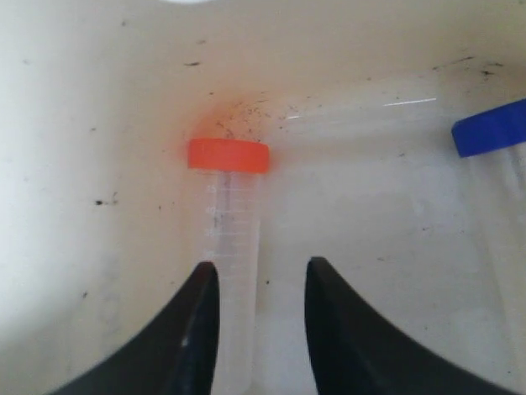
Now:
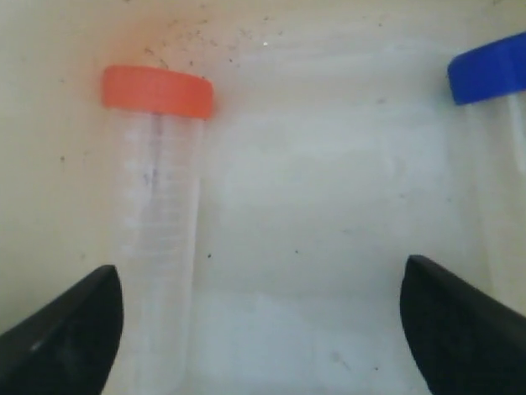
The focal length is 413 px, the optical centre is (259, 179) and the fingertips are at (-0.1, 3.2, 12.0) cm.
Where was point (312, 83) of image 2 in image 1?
[346, 142]
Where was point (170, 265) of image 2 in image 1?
[239, 287]
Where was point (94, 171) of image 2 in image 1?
[182, 215]
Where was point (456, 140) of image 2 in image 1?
[463, 184]
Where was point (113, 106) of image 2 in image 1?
[195, 167]
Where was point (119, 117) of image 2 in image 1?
[198, 175]
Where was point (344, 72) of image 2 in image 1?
[370, 133]
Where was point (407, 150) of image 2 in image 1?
[424, 193]
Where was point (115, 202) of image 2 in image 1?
[197, 239]
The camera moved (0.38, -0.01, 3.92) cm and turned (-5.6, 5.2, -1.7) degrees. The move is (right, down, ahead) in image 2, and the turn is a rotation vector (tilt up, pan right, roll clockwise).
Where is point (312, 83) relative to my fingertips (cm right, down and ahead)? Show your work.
Match in image 1: (346, 142)
Lens distortion: small
Corrected for the turn = (346, 142) rotated by (5.6, -5.2, 1.7) degrees = (310, 104)
Parallax in y = 104 − 83 = 21 px
Pixels from centre = 104 − 179 = -75 px
Depth = (focal length × move down − pixels from centre × move ahead) / parallax = (413 × (-0.01) − (-75) × 3.92) / 21 = (-4.13 − (-294)) / 21 = 289.87 / 21 = 13.8 cm
Right of the camera = (x − centre x) × depth / focal length = (312 − 259) × 13.8 / 413 = 1.8 cm
Down from the camera = (y − centre y) × depth / focal length = (83 − 179) × 13.8 / 413 = -3.2 cm
From the fingertips = (right, down, depth) − fingertips = (1.8, -3.2, 13.8) − (-0.1, 3.2, 12.0) = (1.9, -6.4, 1.8) cm
Between the fingers? no
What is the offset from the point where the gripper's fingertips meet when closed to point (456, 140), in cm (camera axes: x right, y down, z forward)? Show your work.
Match in image 1: (463, 184)
Lens distortion: small
Corrected for the turn = (463, 184) rotated by (5.6, -5.2, 1.7) degrees = (419, 149)
Parallax in x = 419 − 456 = -37 px
Pixels from centre = 419 − 259 = 160 px
Depth = (focal length × move right − pixels from centre × move ahead) / parallax = (413 × 0.38 − 160 × 3.92) / (-37) = (156.94 − 627.2) / (-37) = -470.26 / (-37) = 12.7 cm
Right of the camera = (x − centre x) × depth / focal length = (456 − 259) × 12.7 / 413 = 6.1 cm
Down from the camera = (y − centre y) × depth / focal length = (140 − 179) × 12.7 / 413 = -1.2 cm
From the fingertips = (right, down, depth) − fingertips = (6.1, -1.2, 12.7) − (-0.1, 3.2, 12.0) = (6.2, -4.4, 0.7) cm
Between the fingers? no
